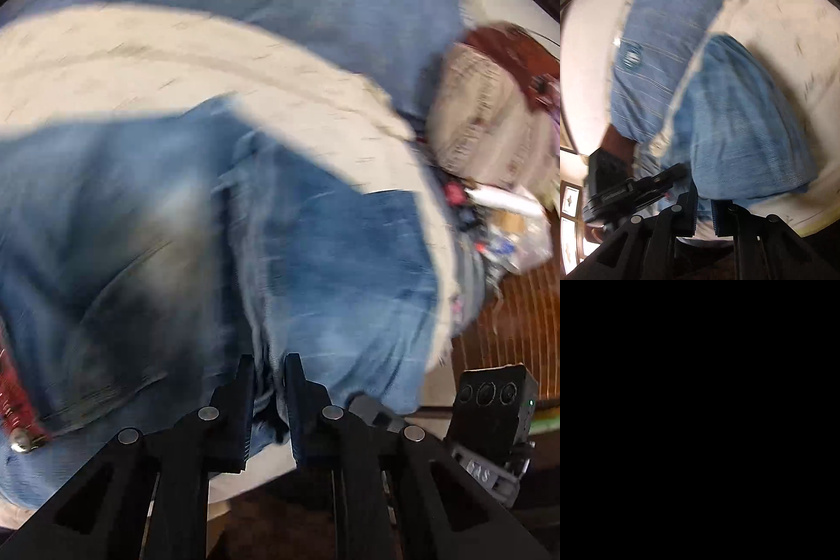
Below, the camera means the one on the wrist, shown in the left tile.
Which is the closer of the two, the surface at [219, 267] or the surface at [261, 338]? Reply in plain English.

the surface at [261, 338]

Which is the closer of the two, the surface at [163, 410] or the surface at [245, 453]? Reply in plain English.

the surface at [245, 453]

Which is the closer of the two, the surface at [148, 201] or the surface at [130, 345]? Reply in plain English.

the surface at [130, 345]

How far into the scene is the surface at [60, 436], counting from the camera? Give it in centimetres. Reply in plain English.

It's about 8.6 centimeters away.

What is the distance between the surface at [60, 436] and the surface at [245, 453], measured point to point? Give it in centimetres. Reply in plain English.

The distance is about 11.5 centimeters.

What's the straight distance from the surface at [148, 201] over to the surface at [261, 338]? Give it in centimetres. Reply in plain English.

Roughly 10.8 centimeters in a straight line.

